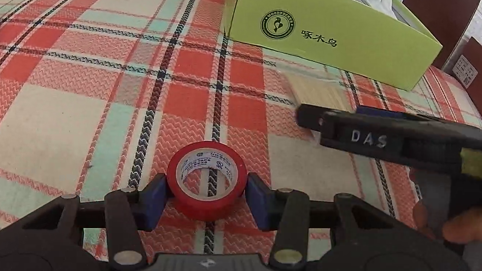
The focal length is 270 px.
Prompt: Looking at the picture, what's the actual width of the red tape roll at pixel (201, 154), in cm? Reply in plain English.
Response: The width of the red tape roll at pixel (201, 154) is 4.1 cm.

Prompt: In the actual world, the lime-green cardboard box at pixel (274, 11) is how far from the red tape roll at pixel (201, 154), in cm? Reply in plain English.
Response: Straight-line distance, the lime-green cardboard box at pixel (274, 11) to the red tape roll at pixel (201, 154): 17.3 cm.

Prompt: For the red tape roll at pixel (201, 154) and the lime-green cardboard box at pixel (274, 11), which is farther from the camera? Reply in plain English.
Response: Of the red tape roll at pixel (201, 154) and the lime-green cardboard box at pixel (274, 11), the one with the larger depth is the lime-green cardboard box.

